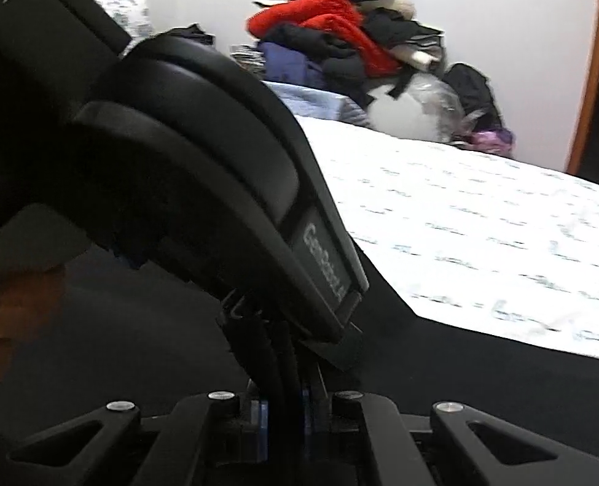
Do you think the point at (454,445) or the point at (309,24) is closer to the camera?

The point at (454,445)

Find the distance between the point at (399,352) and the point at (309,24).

77.6 in

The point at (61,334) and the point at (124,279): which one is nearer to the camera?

The point at (61,334)

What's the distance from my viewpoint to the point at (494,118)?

84.5 in

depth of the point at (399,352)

10.2 in

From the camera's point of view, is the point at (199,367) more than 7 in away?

Yes

